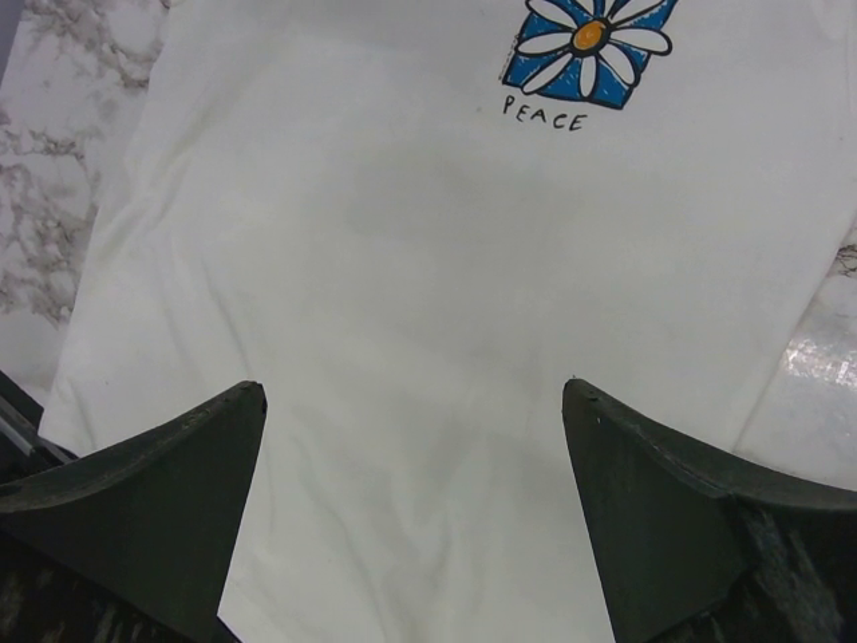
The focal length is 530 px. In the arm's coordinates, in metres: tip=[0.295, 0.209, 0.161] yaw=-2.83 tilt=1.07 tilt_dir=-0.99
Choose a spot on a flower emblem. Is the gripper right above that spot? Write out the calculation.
Flower emblem: pixel (584, 50)
Where the gripper would land: (538, 395)
Gap right in the picture ≈ 0.034 m
Gap up in the picture ≈ 0.183 m
Picture right, in the arm's axes = (cos(yaw), sin(yaw)) = (cos(-2.83), sin(-2.83)) = (-0.952, -0.307)
Picture up, in the arm's axes = (-sin(yaw), cos(yaw)) = (0.307, -0.952)
Move = gap right × picture right + gap up × picture up = 0.034 × (-0.952, -0.307) + 0.183 × (0.307, -0.952) = (0.024, -0.185) m
Goal = tip + move = (0.295, 0.209) + (0.024, -0.185) = (0.319, 0.024) m
Distance to move = √(0.024² + (-0.185)²) = 0.187 m
Lined up (within 0.02 m)? 0.187 ≥ 0.02, so no
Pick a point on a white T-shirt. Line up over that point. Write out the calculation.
White T-shirt: pixel (409, 215)
Where the gripper would land: (538, 395)
Gap right in the picture ≈ -0.074 m
Gap up in the picture ≈ 0.109 m
Picture right, in the arm's axes = (cos(yaw), sin(yaw)) = (cos(-2.83), sin(-2.83)) = (-0.952, -0.307)
Picture up, in the arm's axes = (-sin(yaw), cos(yaw)) = (0.307, -0.952)
Move = gap right × picture right + gap up × picture up = -0.074 × (-0.952, -0.307) + 0.109 × (0.307, -0.952) = (0.104, -0.081) m
Goal = tip + move = (0.295, 0.209) + (0.104, -0.081) = (0.399, 0.128) m
Distance to move = √(0.104² + (-0.081)²) = 0.132 m
Lined up before moving (within 0.02 m)? 0.132 ≥ 0.02, so no
